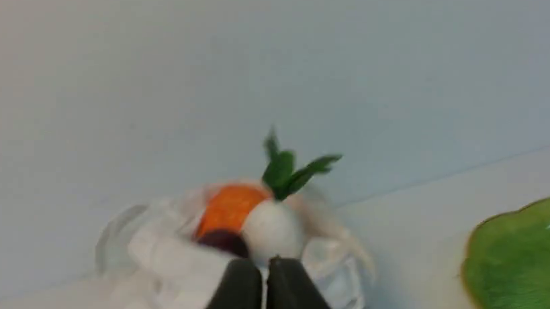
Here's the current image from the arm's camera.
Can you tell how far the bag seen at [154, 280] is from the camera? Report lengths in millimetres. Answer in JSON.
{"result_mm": 430}
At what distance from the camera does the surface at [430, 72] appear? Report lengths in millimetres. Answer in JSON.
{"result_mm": 679}
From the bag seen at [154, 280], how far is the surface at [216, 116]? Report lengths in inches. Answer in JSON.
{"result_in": 8.9}
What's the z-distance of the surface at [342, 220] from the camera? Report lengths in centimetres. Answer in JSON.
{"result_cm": 68.1}
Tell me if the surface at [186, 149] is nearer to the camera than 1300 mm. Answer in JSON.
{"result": true}
